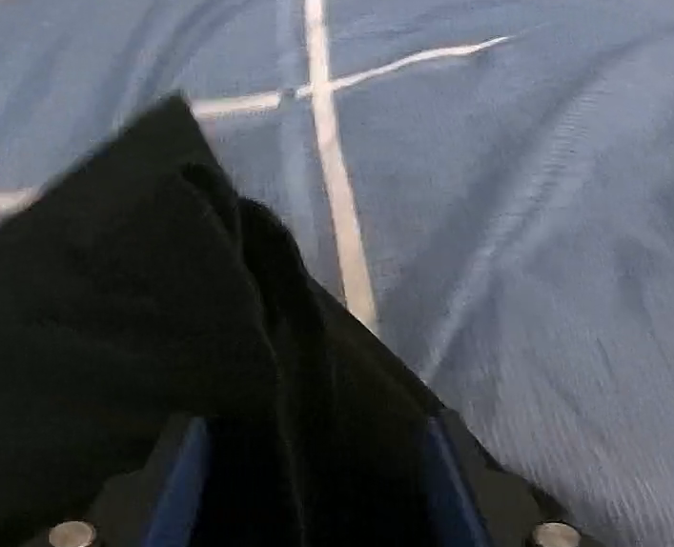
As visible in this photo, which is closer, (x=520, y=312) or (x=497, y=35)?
(x=520, y=312)

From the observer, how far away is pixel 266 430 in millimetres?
133

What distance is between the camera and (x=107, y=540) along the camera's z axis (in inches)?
2.94

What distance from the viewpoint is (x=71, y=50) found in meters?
0.287

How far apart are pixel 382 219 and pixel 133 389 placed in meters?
0.099

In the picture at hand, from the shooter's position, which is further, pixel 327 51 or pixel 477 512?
pixel 327 51

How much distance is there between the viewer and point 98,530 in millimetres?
76

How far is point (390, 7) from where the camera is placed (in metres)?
0.267

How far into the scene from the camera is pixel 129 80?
259 mm

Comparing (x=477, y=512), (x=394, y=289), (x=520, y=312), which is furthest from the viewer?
(x=394, y=289)

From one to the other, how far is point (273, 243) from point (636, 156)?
124 millimetres

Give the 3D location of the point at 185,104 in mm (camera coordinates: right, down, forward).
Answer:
(-61, -69, 227)

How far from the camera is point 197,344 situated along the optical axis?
15.4cm

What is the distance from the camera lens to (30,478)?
0.138 m

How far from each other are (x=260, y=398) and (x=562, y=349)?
79 mm

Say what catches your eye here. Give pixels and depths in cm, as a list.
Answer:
- blue checked bed cover (642, 181): 17.2 cm

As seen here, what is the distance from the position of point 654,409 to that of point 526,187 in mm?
86

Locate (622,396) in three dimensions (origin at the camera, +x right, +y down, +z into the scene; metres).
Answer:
(0.071, 0.031, 0.132)
